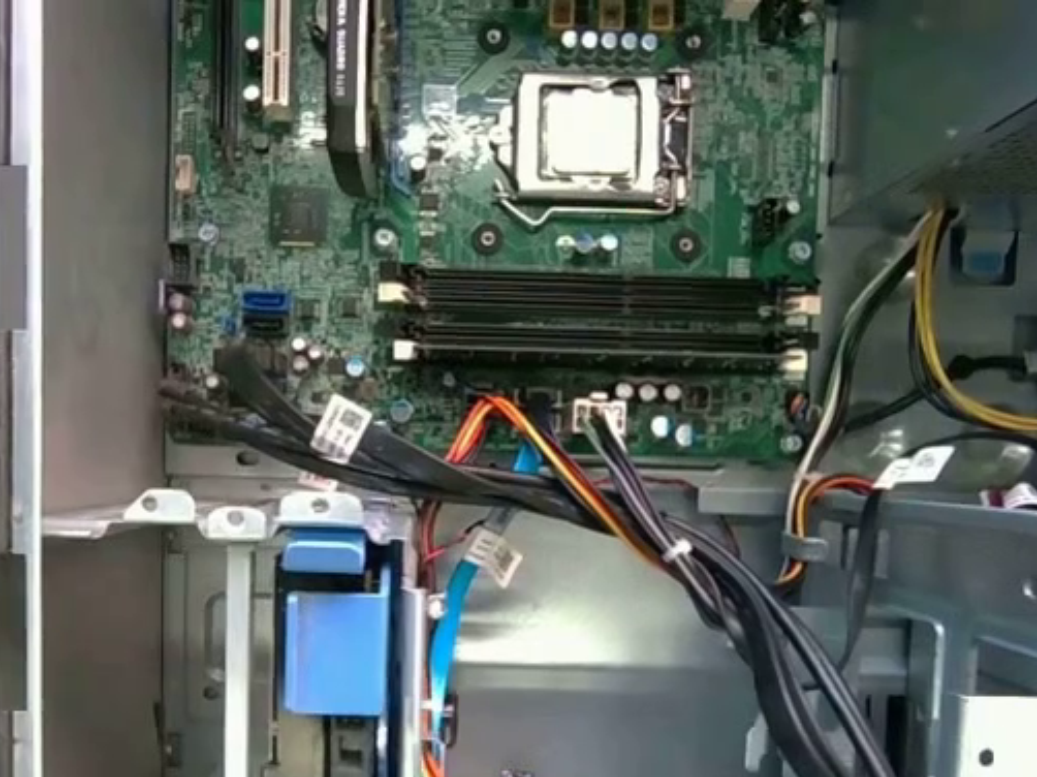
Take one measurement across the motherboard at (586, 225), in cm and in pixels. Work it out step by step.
Actual span ≈ 24.4 cm
Opposite edges: (170, 215), (816, 232)
Span in pixels = √((816 - 170)² + (232 - 215)²) = 646 px
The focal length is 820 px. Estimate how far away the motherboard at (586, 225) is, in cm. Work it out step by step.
Distance = focal length × actual span / span in pixels = 820 × 24.4 / 646 = 31.0 cm
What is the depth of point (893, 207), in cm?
29.5
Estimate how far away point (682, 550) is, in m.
0.257
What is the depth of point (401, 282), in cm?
29.1
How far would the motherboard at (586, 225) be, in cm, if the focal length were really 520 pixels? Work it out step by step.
Distance = focal length × actual span / span in pixels = 520 × 24.4 / 646 = 19.6 cm
